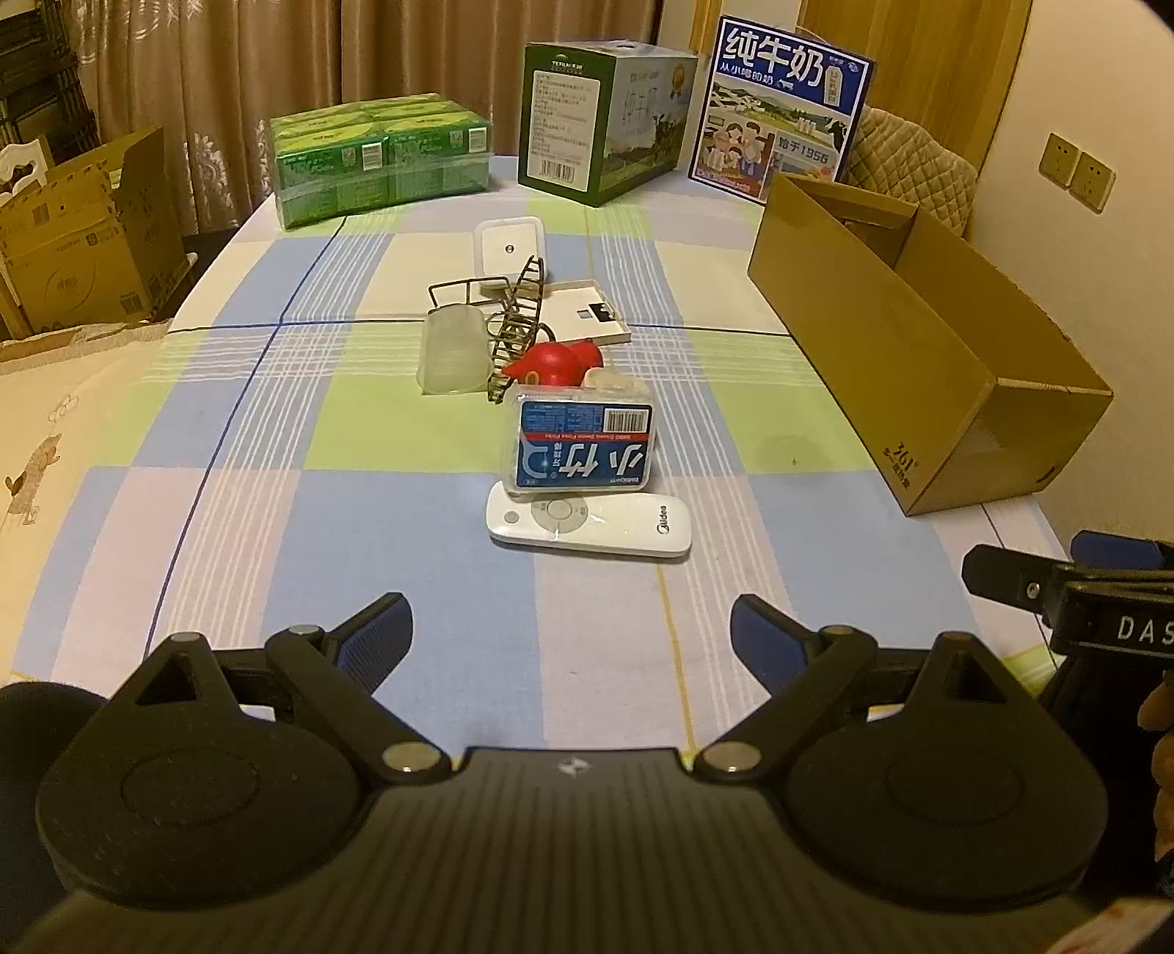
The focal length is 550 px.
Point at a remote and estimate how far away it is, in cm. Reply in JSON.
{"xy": [590, 525], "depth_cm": 30.5}
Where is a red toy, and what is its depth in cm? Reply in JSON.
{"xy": [557, 363], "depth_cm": 35.9}
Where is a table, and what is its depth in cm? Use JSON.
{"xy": [292, 528], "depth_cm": 29.3}
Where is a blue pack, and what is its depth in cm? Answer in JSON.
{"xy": [580, 444], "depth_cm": 30.1}
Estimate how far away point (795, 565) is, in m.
0.317
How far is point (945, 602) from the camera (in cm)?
30.6
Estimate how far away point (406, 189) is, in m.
0.576
